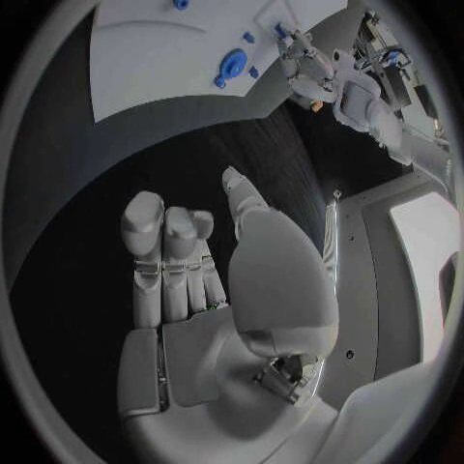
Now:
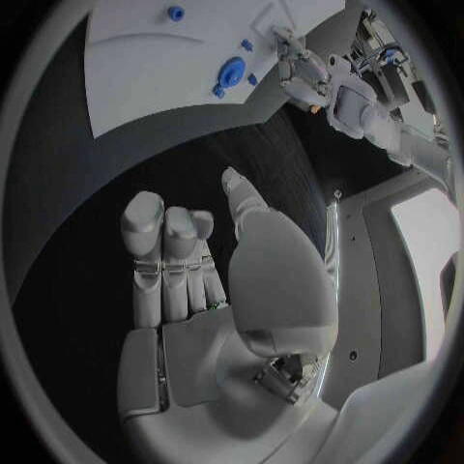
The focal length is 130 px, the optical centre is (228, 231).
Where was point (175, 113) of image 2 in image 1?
[176, 102]
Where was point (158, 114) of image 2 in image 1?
[159, 102]
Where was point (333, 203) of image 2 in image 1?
[333, 203]
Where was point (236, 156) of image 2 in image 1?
[236, 150]
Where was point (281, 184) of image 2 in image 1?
[281, 181]
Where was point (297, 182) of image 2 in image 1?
[297, 180]
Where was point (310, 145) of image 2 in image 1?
[311, 144]
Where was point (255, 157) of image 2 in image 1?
[256, 153]
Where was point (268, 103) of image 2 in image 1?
[269, 99]
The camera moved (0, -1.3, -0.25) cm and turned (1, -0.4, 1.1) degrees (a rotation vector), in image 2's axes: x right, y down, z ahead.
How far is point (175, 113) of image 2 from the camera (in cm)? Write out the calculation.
In image 1: (176, 102)
Lens distortion: too large to triangulate
Depth ~ 20.4 cm
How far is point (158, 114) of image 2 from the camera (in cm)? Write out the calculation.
In image 1: (159, 102)
Lens distortion: too large to triangulate
Depth ~ 17.5 cm
